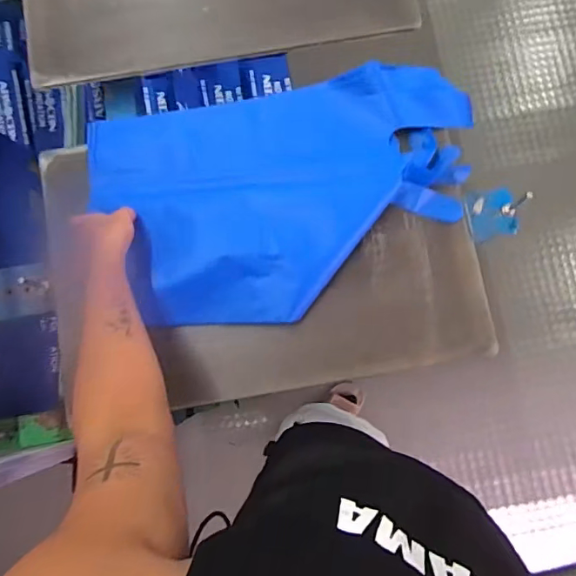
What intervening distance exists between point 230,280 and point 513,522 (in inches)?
46.91

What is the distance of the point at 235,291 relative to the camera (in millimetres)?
670

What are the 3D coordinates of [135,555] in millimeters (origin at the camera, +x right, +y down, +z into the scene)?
(-83, 145, 268)

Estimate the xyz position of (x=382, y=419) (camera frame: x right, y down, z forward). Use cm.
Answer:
(27.3, 38.1, 142.9)

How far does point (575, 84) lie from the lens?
1769 mm

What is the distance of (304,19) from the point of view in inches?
34.05

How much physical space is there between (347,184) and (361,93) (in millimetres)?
133

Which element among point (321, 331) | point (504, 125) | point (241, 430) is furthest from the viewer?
point (504, 125)

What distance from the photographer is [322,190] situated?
2.347 feet

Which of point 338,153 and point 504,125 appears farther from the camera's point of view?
point 504,125

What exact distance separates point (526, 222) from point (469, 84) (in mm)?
485

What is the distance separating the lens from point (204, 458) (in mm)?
1383

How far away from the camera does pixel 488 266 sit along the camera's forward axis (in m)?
1.55

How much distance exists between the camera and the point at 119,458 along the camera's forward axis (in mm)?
378

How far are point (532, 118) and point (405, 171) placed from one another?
115.1cm

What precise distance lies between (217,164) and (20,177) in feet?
2.25

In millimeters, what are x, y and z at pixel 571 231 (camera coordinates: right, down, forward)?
(887, -176, 1549)

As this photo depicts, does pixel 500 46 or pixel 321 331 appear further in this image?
pixel 500 46

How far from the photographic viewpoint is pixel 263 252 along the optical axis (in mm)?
685

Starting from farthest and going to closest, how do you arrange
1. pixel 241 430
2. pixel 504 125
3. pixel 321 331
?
1. pixel 504 125
2. pixel 241 430
3. pixel 321 331

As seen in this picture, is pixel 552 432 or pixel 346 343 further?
pixel 552 432

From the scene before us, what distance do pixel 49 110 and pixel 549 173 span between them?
5.204 ft

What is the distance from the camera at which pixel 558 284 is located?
152.6cm
